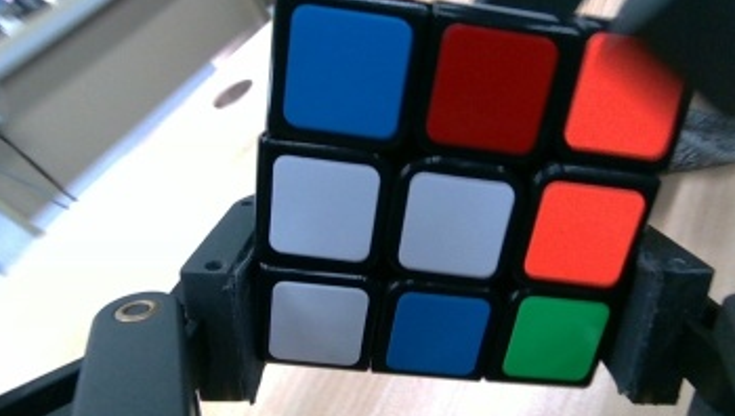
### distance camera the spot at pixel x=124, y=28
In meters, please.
About 1.450 m

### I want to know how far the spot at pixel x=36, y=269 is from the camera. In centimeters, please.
About 39.3 cm

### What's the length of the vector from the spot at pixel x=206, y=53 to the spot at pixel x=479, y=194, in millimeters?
About 1802 mm

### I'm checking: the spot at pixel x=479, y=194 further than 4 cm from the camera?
Yes

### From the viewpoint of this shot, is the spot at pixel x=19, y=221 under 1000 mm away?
No

